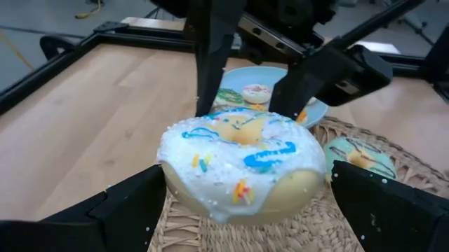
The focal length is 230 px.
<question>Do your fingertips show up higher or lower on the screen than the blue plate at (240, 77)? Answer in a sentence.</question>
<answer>The fingertips are lower in the image.</answer>
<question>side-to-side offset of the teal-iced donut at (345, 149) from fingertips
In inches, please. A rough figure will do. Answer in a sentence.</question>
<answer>Measured left/right from the fingertips, the teal-iced donut at (345, 149) sits 5 inches to the right.</answer>
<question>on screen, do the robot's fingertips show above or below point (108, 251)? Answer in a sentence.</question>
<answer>The robot's fingertips appear above point (108, 251) in the shot.</answer>
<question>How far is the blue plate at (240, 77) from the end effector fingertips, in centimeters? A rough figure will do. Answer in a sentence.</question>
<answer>The straight-line distance between the gripper tips and the blue plate at (240, 77) is 31 centimeters.</answer>
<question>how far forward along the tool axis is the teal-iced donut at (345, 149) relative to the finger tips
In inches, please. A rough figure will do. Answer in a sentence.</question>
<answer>Along where the gripper points, the separation between its tips and the teal-iced donut at (345, 149) is 6 inches.</answer>
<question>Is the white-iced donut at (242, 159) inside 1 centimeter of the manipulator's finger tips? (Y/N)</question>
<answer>N</answer>
